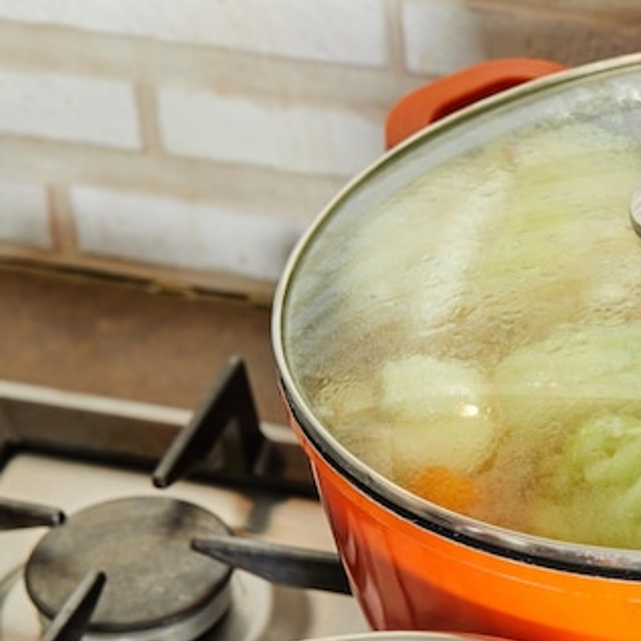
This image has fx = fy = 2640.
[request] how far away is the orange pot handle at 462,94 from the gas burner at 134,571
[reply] 0.216 meters
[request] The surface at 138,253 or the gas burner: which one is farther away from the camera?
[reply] the surface at 138,253
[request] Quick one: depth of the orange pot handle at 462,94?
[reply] 0.949 meters
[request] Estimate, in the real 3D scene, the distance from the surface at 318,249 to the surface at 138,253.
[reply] 0.325 meters
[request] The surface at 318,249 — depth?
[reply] 0.880 meters
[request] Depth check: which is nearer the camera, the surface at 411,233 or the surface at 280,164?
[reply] the surface at 411,233
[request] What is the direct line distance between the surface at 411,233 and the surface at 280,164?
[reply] 0.273 meters
